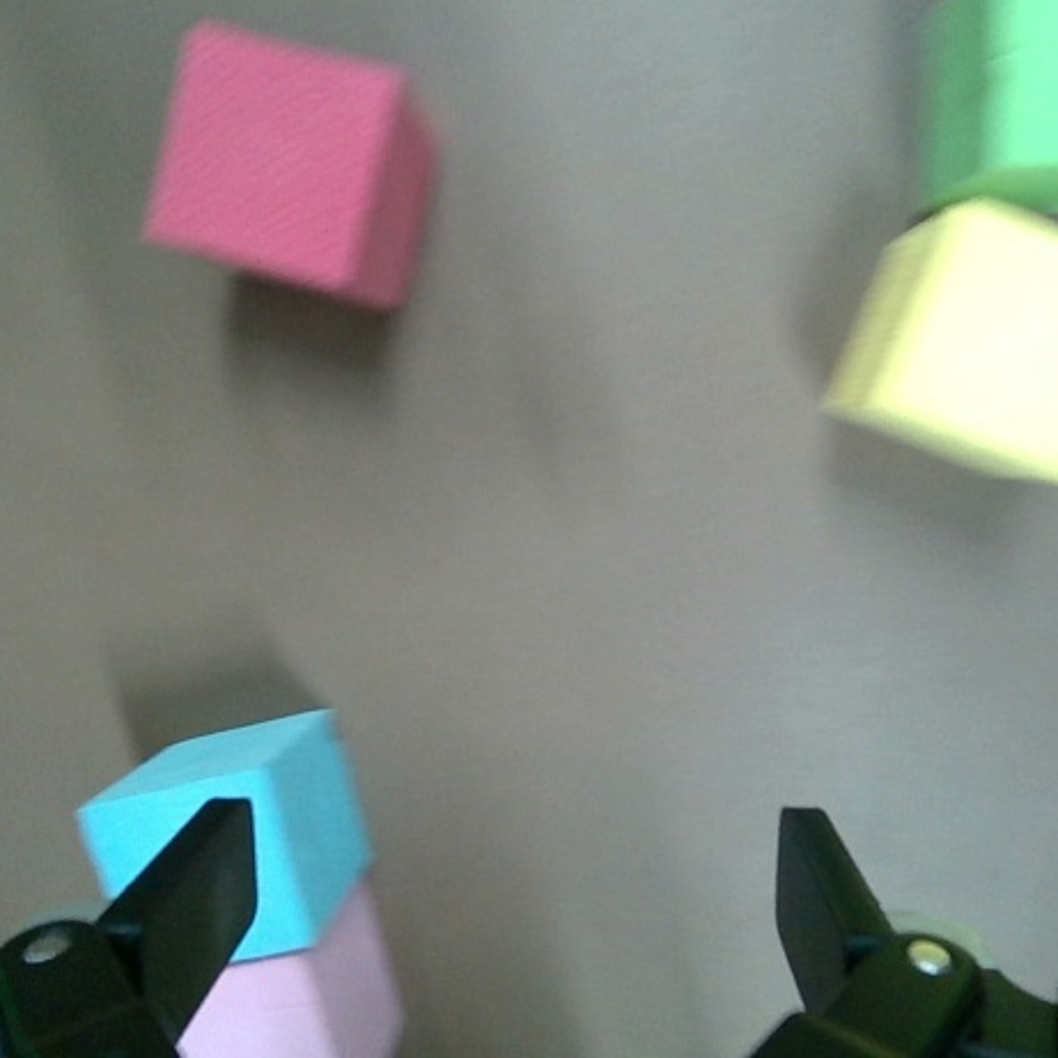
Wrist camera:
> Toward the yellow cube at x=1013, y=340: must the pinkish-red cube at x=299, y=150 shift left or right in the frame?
Right
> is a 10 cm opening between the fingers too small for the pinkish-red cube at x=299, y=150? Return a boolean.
False
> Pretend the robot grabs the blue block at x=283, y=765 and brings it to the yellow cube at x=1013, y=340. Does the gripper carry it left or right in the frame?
Right
